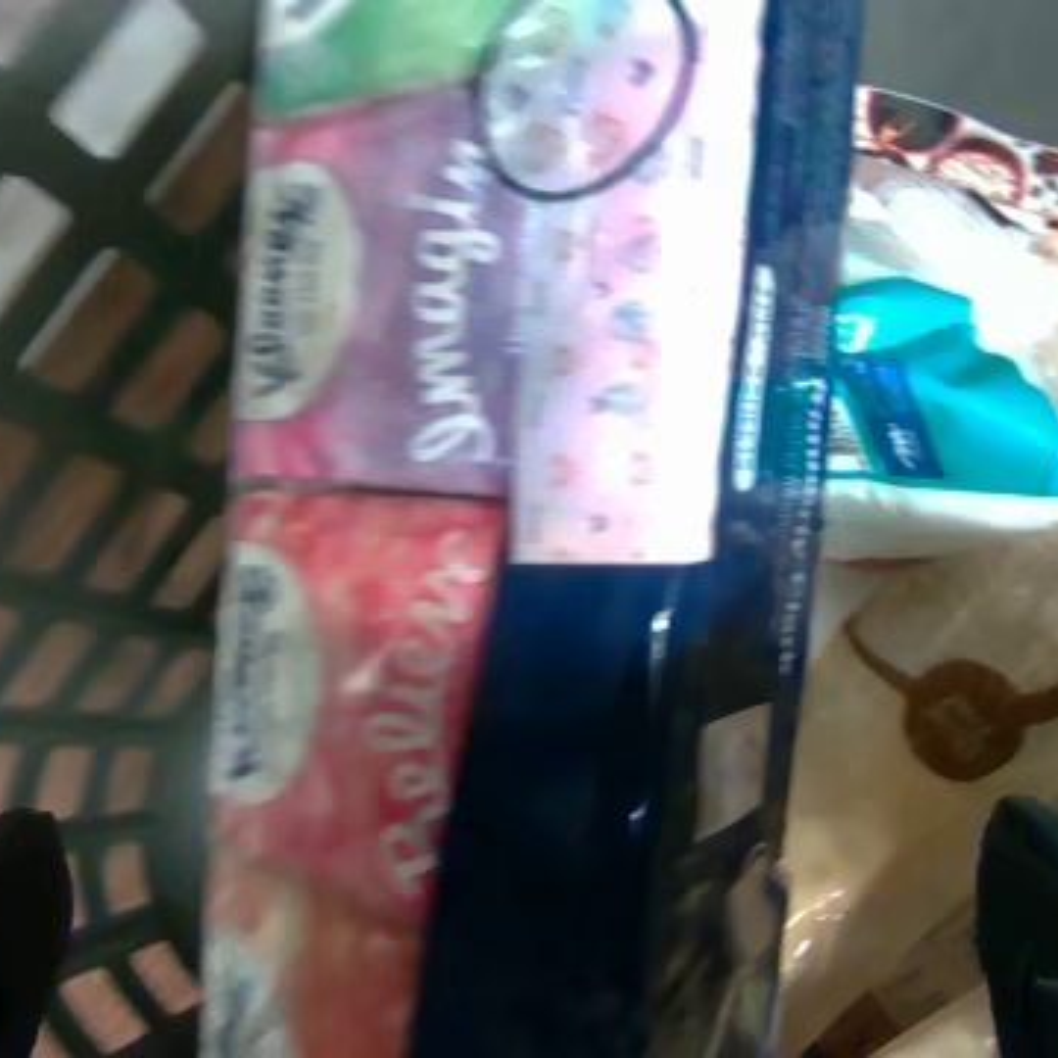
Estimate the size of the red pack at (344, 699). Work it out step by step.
True span ≈ 4.9 cm
Edges: (324, 882), (367, 496)
Apparent span = sqrt((367 - 324)^2 + (882 - 496)^2) = 388 px
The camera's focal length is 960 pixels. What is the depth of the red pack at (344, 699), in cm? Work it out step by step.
Depth = focal length * true span / apparent span = 960 * 4.9 / 388 = 12.1 cm
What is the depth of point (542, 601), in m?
0.108
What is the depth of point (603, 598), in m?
0.105
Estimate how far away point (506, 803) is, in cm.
10.9
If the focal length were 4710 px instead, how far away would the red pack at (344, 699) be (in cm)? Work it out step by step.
Depth = focal length * true span / apparent span = 4710 * 4.9 / 388 = 59.5 cm
